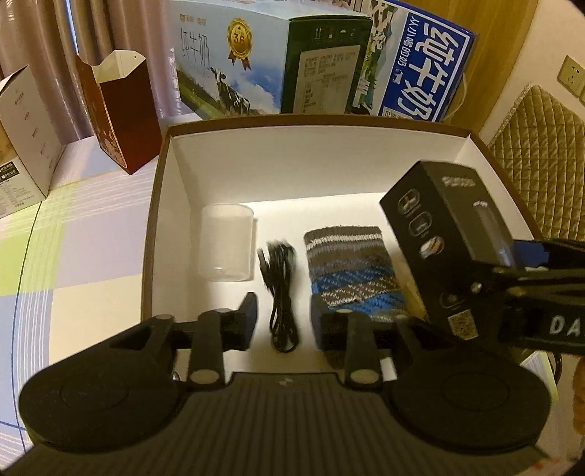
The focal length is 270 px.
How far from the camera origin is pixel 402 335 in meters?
0.080

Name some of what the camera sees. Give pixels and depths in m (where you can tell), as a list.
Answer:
- striped knitted pouch [349,269]: 0.253 m
- black coiled cable [280,289]
- clear plastic cup [225,247]
- white carton [22,139]
- dark red paper box [121,114]: 0.257 m

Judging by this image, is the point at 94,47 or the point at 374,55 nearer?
the point at 374,55

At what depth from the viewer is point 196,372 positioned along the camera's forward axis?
61 millimetres

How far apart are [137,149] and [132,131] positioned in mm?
30

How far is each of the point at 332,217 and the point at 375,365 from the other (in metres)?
0.256

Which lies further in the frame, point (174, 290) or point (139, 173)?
point (139, 173)

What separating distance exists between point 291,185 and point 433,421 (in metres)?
0.276

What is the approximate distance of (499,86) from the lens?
52.7 centimetres

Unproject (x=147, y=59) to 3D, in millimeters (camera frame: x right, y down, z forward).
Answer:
(-593, -744, 887)

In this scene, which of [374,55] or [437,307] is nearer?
[437,307]

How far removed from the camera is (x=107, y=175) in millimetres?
326

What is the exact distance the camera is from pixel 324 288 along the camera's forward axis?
24.3cm

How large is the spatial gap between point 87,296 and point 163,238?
0.506 feet

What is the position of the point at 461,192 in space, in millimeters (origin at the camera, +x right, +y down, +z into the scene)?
(103, -24, 134)

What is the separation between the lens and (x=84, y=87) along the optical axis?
23.8 centimetres

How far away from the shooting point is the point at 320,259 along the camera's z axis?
261 millimetres

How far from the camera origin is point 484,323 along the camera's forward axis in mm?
100
